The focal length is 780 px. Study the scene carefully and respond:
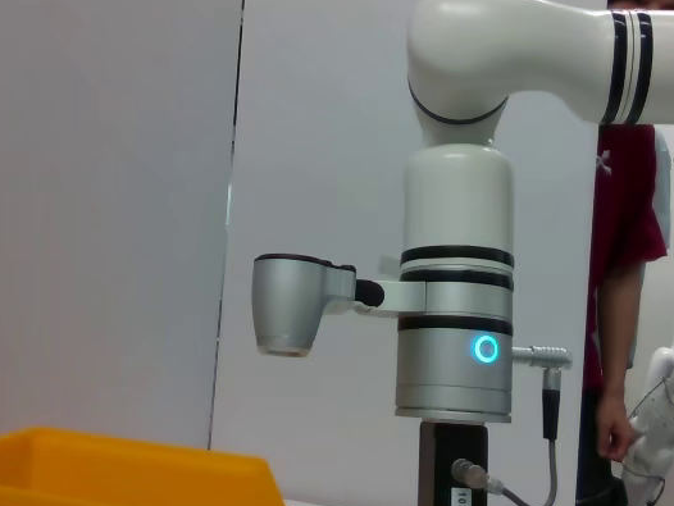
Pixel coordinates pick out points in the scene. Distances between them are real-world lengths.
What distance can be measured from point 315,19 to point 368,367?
15.69 inches

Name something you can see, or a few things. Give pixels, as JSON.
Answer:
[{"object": "person", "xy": [625, 332]}, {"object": "yellow can", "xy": [95, 498]}]

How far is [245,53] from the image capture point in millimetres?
915

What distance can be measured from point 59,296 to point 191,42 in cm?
31.7

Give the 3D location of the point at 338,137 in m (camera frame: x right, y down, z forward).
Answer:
(0.002, -0.131, 0.882)

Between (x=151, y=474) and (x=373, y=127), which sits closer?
(x=151, y=474)

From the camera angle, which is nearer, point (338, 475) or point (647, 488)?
point (338, 475)

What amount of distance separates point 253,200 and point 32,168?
12.79 inches

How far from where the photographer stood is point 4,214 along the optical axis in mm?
589

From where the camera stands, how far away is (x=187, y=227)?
0.842m

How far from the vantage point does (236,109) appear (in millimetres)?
917

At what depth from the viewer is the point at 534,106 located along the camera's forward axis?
2.718 feet

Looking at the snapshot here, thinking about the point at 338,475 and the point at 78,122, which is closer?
the point at 78,122

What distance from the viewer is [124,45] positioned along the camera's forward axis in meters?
0.716

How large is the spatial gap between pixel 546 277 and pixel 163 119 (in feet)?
1.392

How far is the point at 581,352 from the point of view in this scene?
0.805 meters

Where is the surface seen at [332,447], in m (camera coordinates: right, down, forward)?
(-0.005, 0.216, 0.866)

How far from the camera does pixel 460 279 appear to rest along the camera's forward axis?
1.605ft
